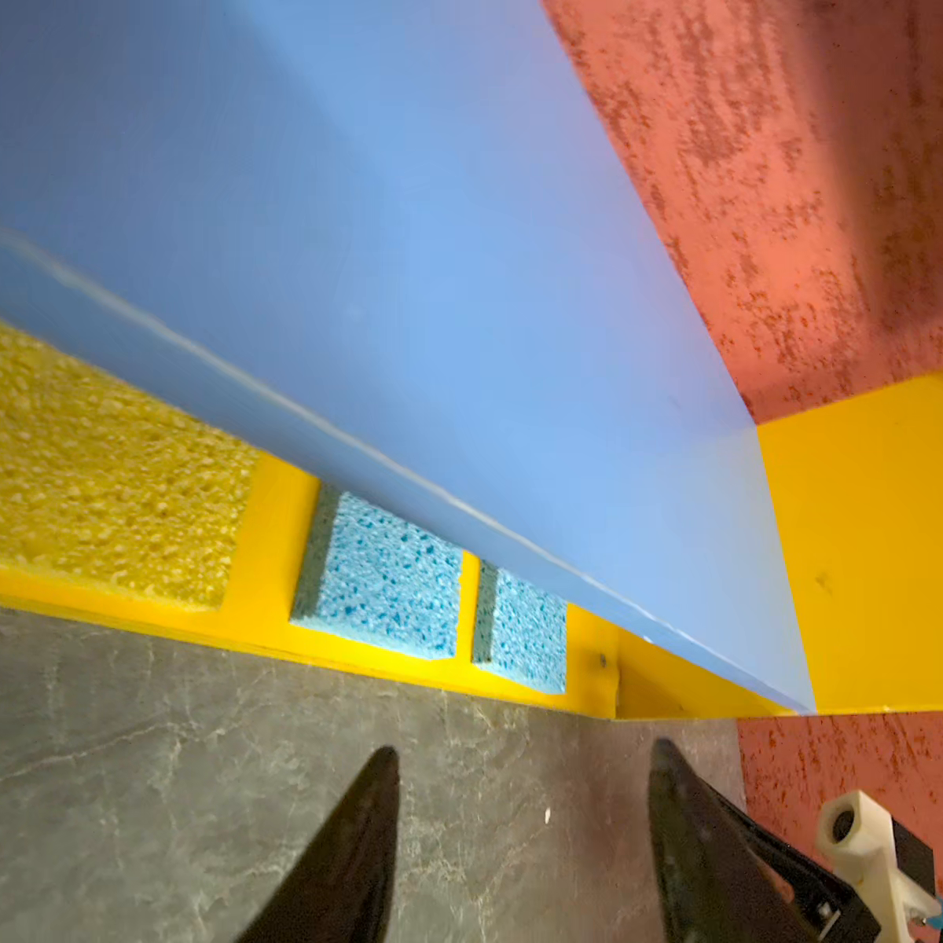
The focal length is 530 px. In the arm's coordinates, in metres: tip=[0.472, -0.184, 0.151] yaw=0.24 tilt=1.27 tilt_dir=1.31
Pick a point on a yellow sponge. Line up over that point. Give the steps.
Yellow sponge: pixel (61, 465)
Where the gripper would land: (145, 779)
Offset right in the picture ≈ -0.056 m
Offset up in the picture ≈ 0.065 m
Picture right, in the arm's axes = (cos(yaw), sin(yaw)) = (cos(0.24), sin(0.24)) = (0.971, 0.238)
Picture up, in the arm's axes = (-sin(yaw), cos(yaw)) = (-0.238, 0.971)
Move = offset right × picture right + offset up × picture up = -0.056 × (0.971, 0.238) + 0.065 × (-0.238, 0.971) = (-0.070, 0.050) m
New position = tip + move = (0.472, -0.184) + (-0.070, 0.050) = (0.402, -0.134) m
Distance to move = √((-0.070)² + 0.050²) = 0.086 m
Lined up to begin with (within 0.02 m)? 0.086 ≥ 0.02, so no
